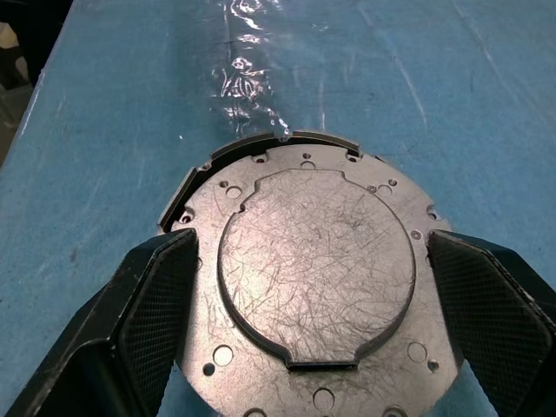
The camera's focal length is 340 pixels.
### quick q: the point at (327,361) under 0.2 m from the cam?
yep

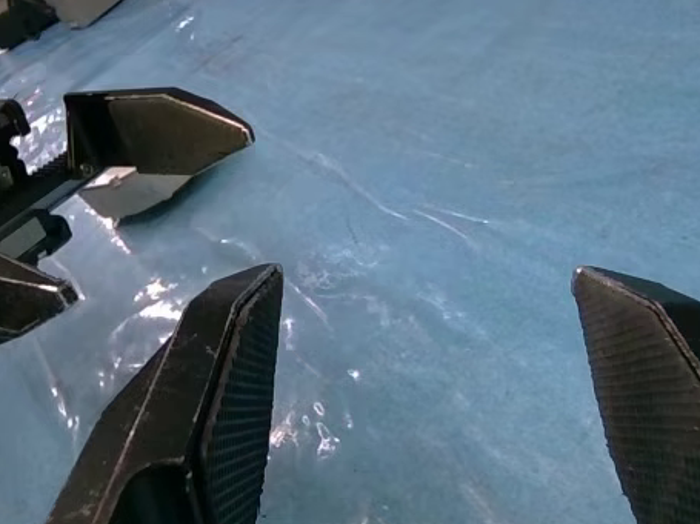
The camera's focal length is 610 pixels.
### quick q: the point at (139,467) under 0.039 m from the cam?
nope

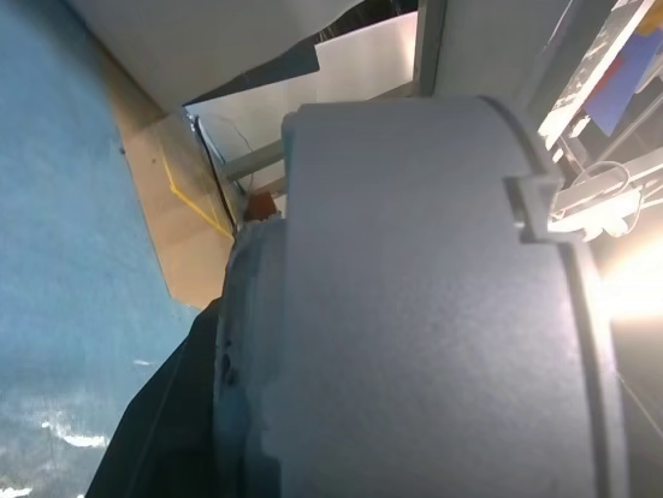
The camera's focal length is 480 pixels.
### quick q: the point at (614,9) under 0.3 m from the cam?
nope

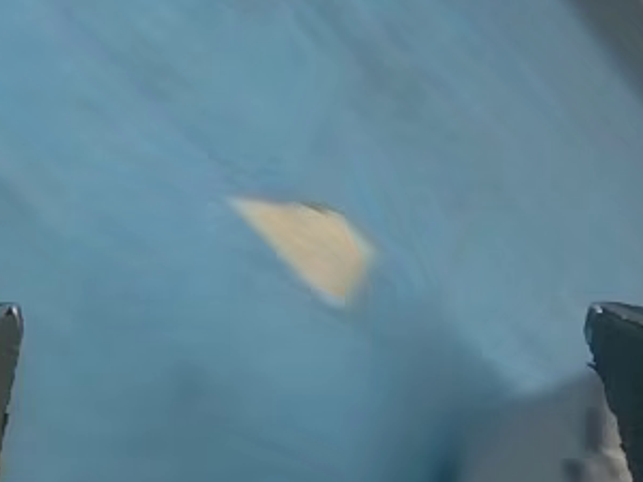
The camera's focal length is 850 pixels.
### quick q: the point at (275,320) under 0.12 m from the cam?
nope

